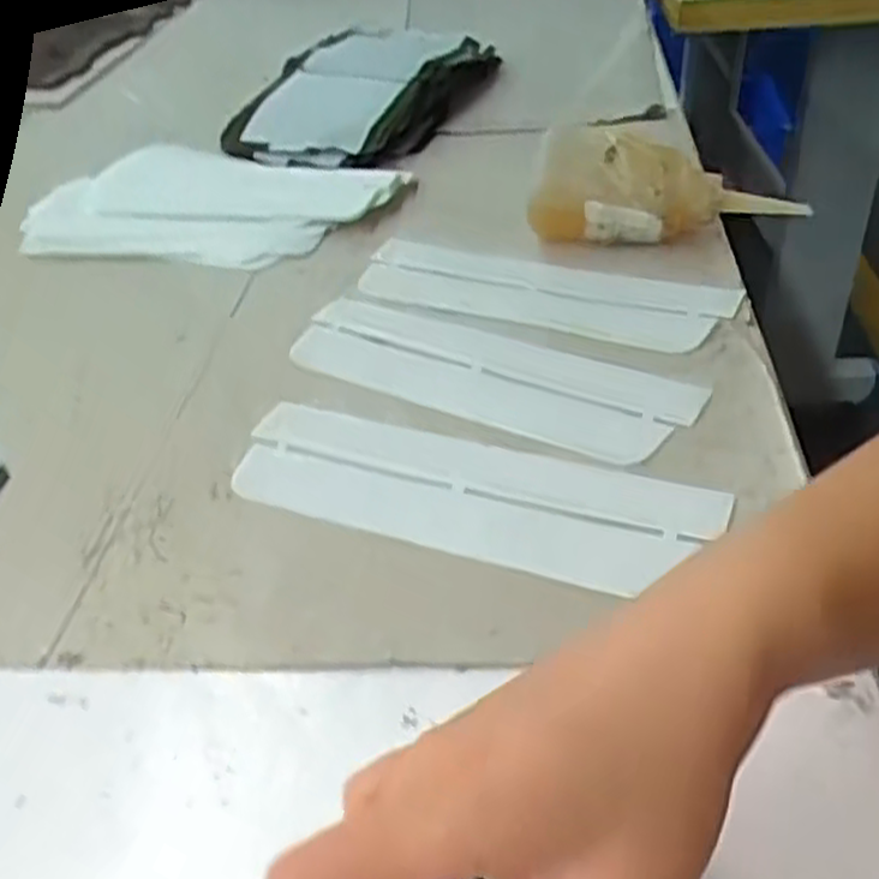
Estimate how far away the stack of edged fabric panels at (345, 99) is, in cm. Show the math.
Edge pixels: (222, 147), (500, 58)
Actual size ≈ 25.0 cm
Size in pixels = √((500 - 222)² + (147 - 58)²) = 292 px
Focal length ≈ 900 px
Depth = focal length · actual size / size in pixels = 900 · 25.0 / 292 = 77.1 cm
